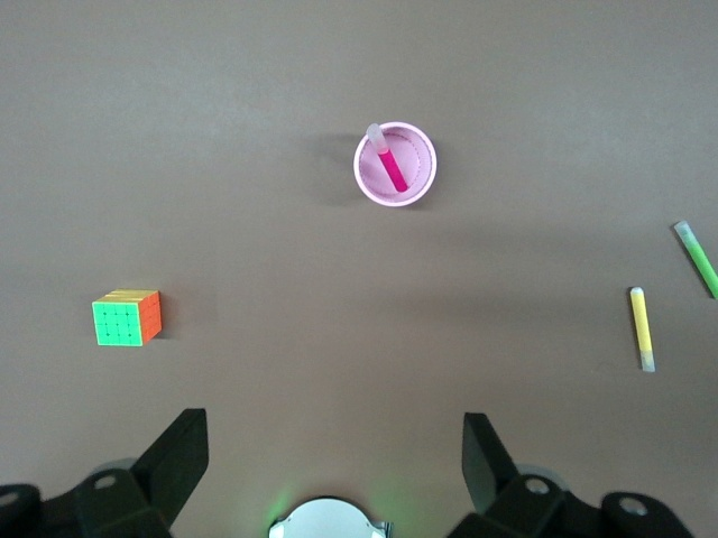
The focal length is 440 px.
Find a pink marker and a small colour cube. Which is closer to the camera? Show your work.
Pink marker: at (375, 133), depth ≈ 45.2 cm
Small colour cube: at (128, 319), depth ≈ 55.0 cm
Comparison: 45.2 < 55.0
Closer: pink marker
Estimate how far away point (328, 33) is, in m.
0.53
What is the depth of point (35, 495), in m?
0.10
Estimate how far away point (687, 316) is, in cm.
61.6
